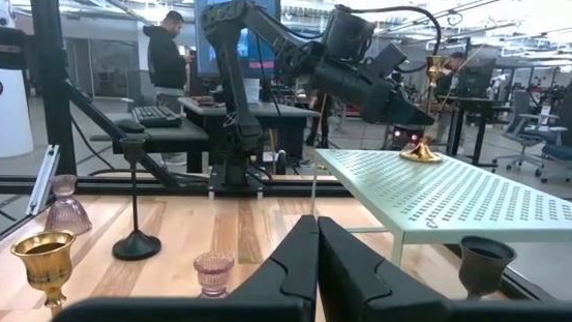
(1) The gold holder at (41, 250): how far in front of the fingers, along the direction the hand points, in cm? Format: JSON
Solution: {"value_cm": 8.6}
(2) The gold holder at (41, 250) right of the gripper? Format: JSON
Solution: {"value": false}
